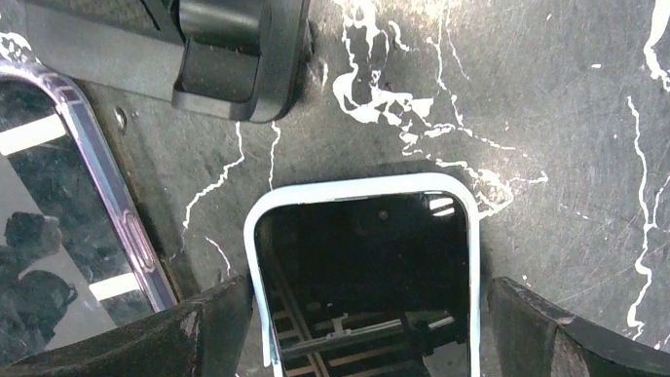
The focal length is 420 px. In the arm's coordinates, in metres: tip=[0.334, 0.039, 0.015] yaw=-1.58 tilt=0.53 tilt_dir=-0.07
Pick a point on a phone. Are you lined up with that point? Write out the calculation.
Phone: pixel (362, 245)
Going straight down, the gripper lands at: (368, 286)
Offset right in the image: about -0.001 m
Offset up in the image: about 0.015 m
Image right, in the arm's axes = (cos(yaw), sin(yaw)) = (cos(-1.58), sin(-1.58)) = (-0.009, -1.000)
Image up, in the arm's axes = (-sin(yaw), cos(yaw)) = (1.000, -0.009)
Move = offset right * image right + offset up * image up = -0.001 * (-0.009, -1.000) + 0.015 * (1.000, -0.009) = (0.015, 0.001) m
Goal = tip + move = (0.334, 0.039) + (0.015, 0.001) = (0.349, 0.040) m
Distance to move = sqrt(0.015^2 + 0.001^2) = 0.015 m
Lined up (within 0.02 m)? 0.015 < 0.02, so yes
